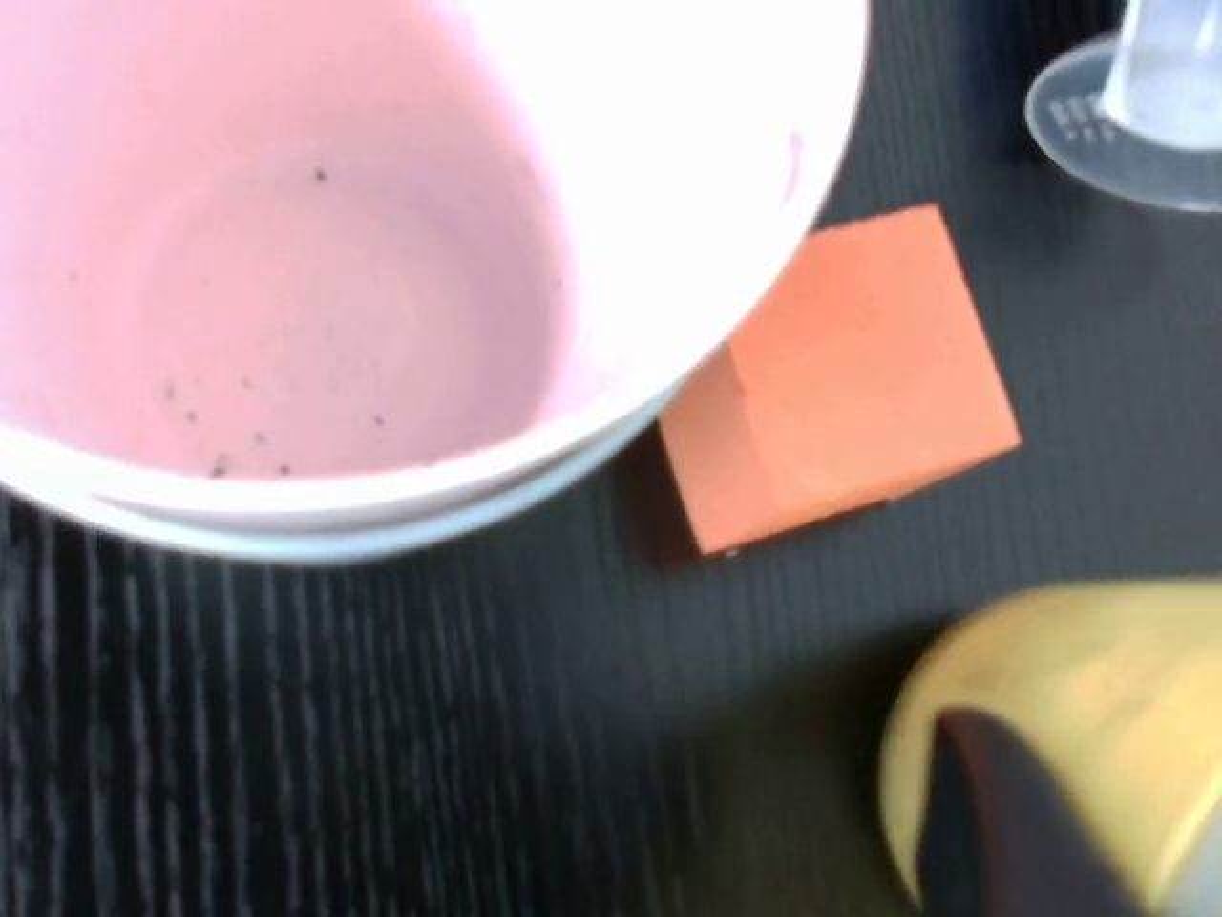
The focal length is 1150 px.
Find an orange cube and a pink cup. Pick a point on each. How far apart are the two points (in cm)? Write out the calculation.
Orange cube: pixel (841, 381), depth ≈ 14.4 cm
Pink cup: pixel (344, 287), depth ≈ 15.4 cm
Gap across the image ≈ 6.5 cm
Depth gap = 15.4 - 14.4 = 1.0 cm
Total distance = √(gap across the image² + depth gap²) = √(6.5² + 1.0²) = 6.6 cm
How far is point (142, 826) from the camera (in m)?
0.149
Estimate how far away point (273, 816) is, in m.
0.152
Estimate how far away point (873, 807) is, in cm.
17.2
